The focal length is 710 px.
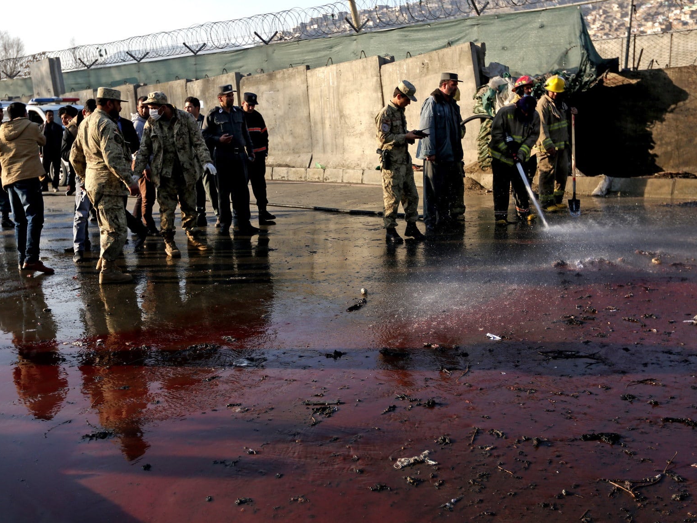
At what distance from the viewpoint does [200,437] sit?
11.6ft

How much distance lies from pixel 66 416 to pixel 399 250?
4.81 metres

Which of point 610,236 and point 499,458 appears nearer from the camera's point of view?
point 499,458

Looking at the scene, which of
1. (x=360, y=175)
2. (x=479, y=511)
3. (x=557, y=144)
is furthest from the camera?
(x=360, y=175)

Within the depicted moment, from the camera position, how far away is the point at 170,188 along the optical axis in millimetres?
8191

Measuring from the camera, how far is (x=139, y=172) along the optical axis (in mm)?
7326

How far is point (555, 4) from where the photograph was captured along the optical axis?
44.8 feet

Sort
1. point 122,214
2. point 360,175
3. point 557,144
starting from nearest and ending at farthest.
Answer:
point 122,214 → point 557,144 → point 360,175

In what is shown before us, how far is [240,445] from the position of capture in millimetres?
3428

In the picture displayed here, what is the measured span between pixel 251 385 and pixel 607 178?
925 cm

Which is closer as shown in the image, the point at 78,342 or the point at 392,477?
the point at 392,477

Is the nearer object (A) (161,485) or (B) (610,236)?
(A) (161,485)

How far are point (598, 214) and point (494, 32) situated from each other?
4.96 metres

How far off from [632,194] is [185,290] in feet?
26.5

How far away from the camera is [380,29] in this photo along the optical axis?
1572 cm

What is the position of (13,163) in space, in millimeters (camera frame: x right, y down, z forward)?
(-3568, -1046, 7438)

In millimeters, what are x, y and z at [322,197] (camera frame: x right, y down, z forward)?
(-487, -1203, 13437)

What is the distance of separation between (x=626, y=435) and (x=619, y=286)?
2932 millimetres

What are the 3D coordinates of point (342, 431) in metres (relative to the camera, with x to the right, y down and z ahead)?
(-0.03, 0.84, 3.53)

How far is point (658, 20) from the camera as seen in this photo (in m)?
18.0

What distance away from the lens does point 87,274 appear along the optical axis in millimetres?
7461

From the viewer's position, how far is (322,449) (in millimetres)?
3361

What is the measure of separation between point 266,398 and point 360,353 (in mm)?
895
